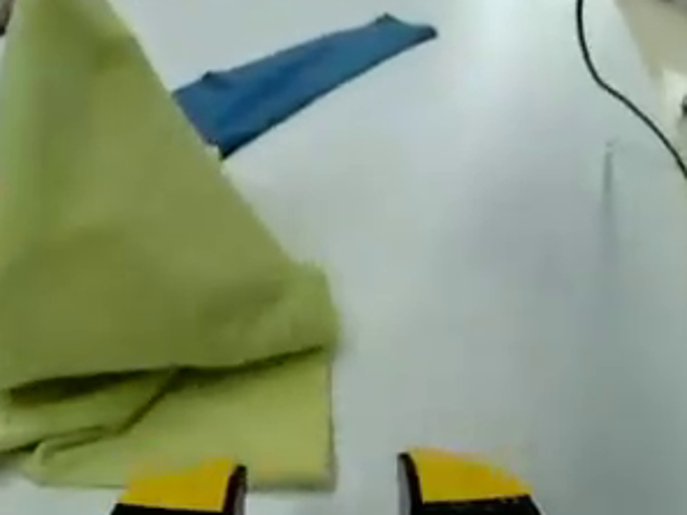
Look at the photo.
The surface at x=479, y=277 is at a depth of 8.5 inches.
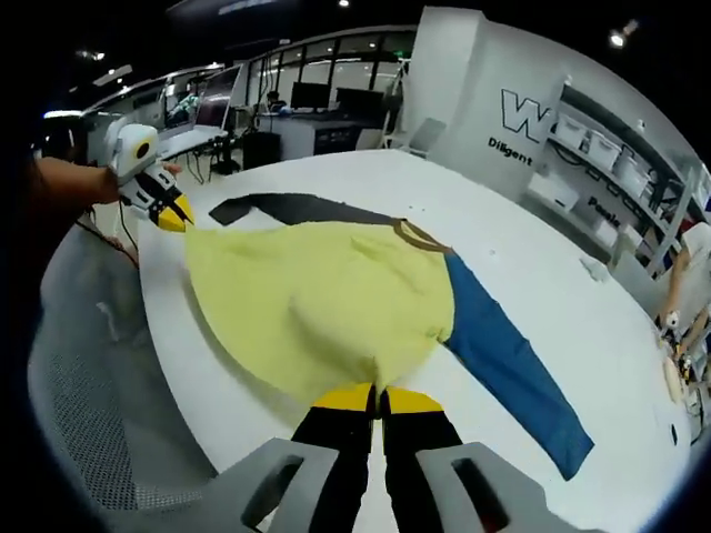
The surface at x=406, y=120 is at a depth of 86.1 inches.
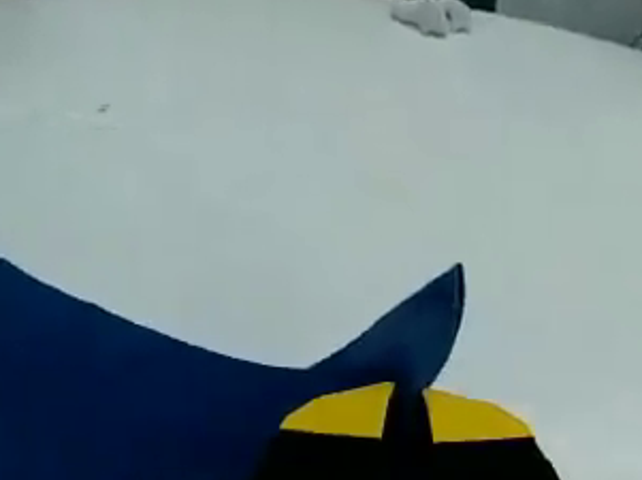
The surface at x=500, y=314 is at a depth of 10.3 inches.
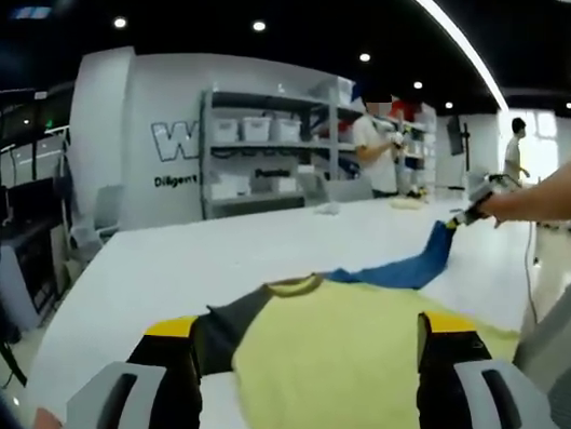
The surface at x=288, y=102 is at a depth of 99.1 inches.
